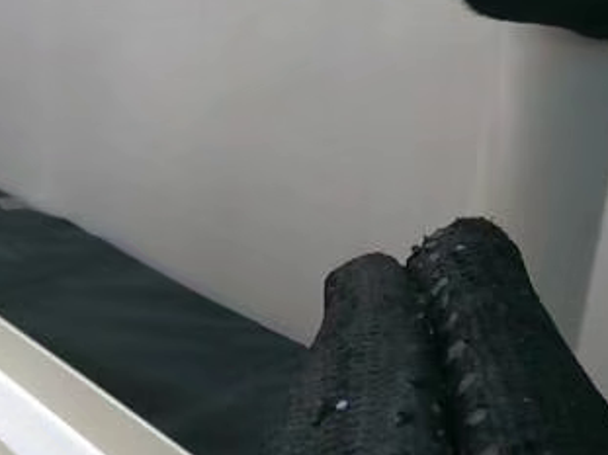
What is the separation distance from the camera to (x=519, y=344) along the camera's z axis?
68 millimetres

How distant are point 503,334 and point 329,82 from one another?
0.571 m

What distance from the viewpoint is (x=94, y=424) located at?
42.4 centimetres

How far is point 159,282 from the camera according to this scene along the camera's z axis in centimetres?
79.7

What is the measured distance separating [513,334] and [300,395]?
1.9 centimetres

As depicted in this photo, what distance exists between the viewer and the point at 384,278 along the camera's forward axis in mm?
87

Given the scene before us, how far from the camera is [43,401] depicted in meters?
0.459

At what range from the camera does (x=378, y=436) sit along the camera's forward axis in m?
0.061

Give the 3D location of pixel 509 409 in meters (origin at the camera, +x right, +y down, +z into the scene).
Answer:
(0.016, 0.014, 0.062)

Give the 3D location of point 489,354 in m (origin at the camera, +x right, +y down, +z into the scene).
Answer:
(0.016, 0.011, 0.067)

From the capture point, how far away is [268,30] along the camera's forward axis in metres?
0.662

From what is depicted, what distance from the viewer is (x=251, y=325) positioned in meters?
0.732

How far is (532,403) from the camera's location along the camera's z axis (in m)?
0.062

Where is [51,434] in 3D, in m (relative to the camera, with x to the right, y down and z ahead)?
(-0.131, 0.108, 0.430)
